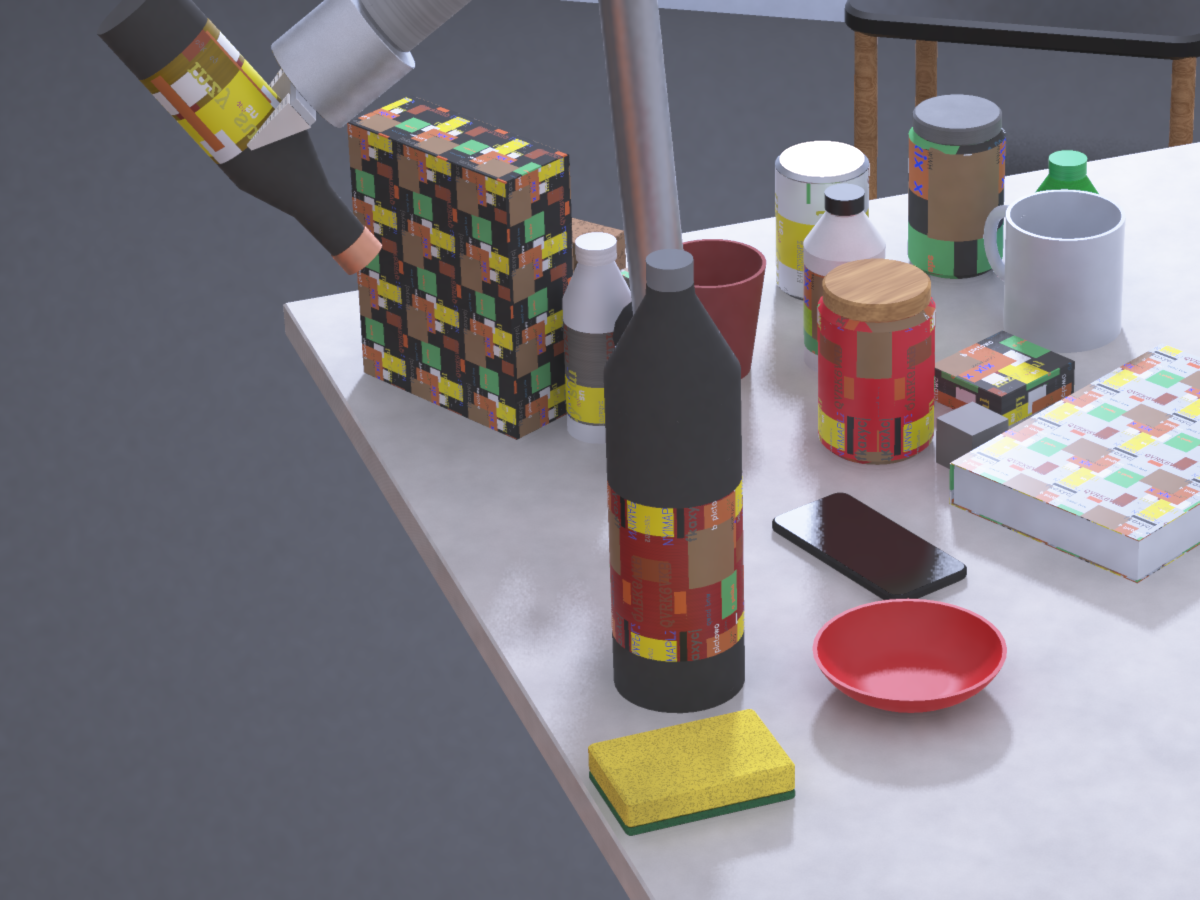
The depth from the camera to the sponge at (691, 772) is 2.5 m.
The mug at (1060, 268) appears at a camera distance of 3.0 m.
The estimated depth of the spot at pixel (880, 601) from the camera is 2.6 m.
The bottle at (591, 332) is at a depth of 2.9 m.
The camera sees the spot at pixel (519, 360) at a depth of 2.9 m.
